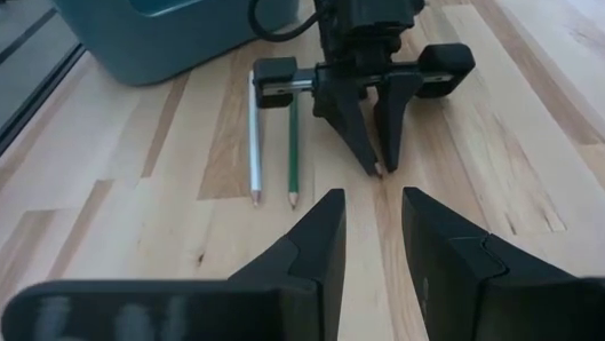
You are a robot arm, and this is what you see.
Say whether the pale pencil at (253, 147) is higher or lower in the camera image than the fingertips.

In the camera image, the pale pencil at (253, 147) appears higher than the fingertips.

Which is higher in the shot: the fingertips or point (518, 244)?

The fingertips are higher in the shot.

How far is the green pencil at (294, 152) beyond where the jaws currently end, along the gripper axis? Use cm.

Counting only the direction the gripper points, the green pencil at (294, 152) is ahead of the jaw tips by 19.3 centimetres.

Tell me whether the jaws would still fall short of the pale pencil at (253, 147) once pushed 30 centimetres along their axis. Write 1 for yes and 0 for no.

0

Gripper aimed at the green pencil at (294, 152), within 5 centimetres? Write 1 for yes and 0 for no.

0

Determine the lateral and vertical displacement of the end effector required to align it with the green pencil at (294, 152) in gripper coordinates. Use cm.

Aligning the claw with the green pencil at (294, 152) in the gripper's own frame takes 4.8 centimetres left and 6.7 centimetres down.

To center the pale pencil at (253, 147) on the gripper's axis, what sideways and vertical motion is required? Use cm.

To line the gripper up with the pale pencil at (253, 147) in its own frame, it should move 8.4 centimetres left and 6.4 centimetres down.

